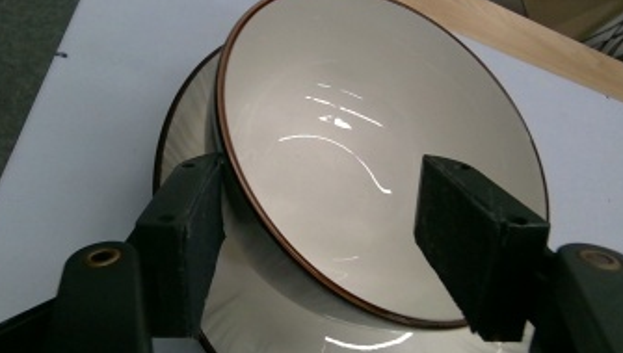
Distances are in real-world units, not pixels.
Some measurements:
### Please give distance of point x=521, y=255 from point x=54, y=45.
about 41.8 inches

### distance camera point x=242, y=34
about 4.7 inches

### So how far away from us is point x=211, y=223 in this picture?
about 3.3 inches

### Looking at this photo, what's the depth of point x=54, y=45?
about 34.4 inches

